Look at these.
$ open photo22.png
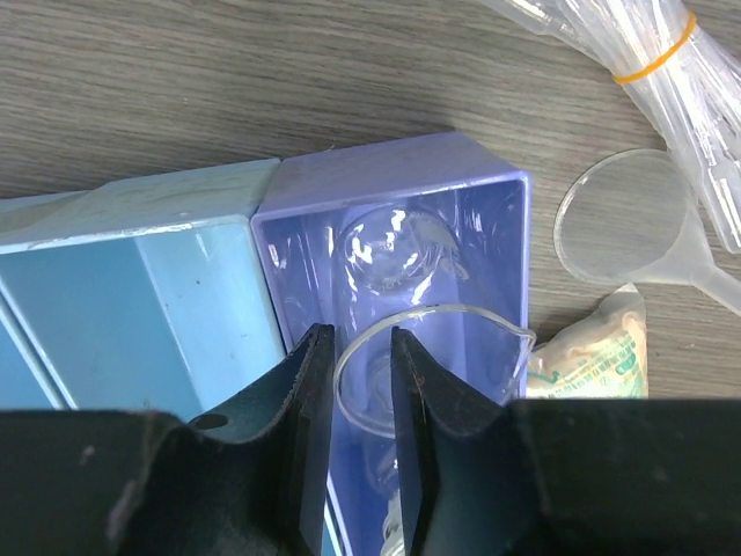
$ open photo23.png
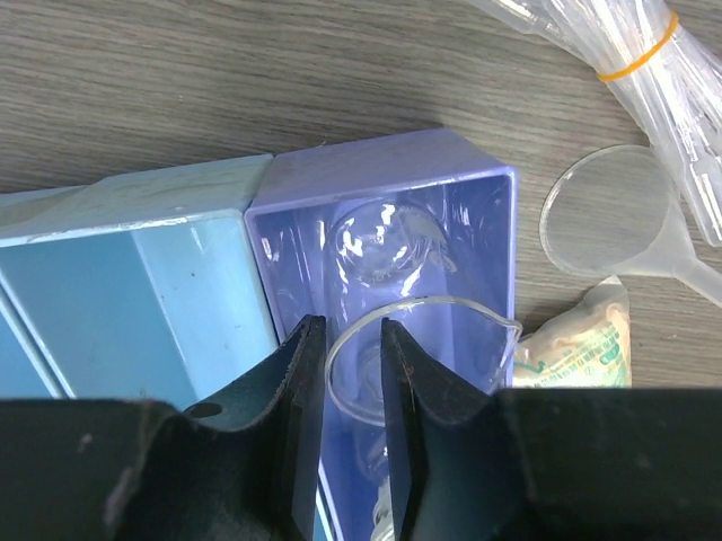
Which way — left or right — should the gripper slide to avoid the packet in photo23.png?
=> left
